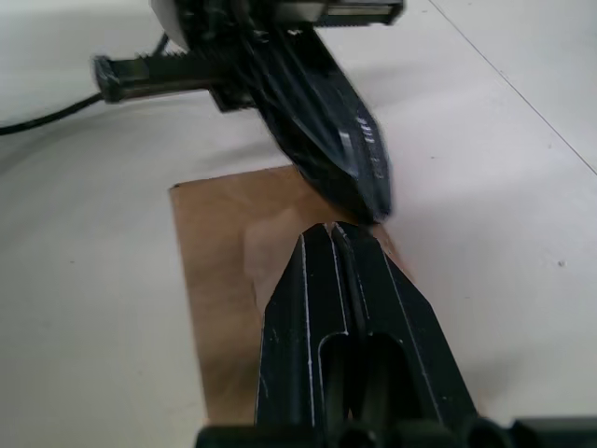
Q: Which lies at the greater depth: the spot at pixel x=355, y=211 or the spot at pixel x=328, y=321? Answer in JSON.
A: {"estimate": "spot at pixel x=355, y=211"}
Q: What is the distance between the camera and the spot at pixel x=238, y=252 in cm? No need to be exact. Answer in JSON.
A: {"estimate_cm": 11}
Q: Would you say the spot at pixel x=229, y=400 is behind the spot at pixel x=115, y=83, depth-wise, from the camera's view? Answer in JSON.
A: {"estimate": false}
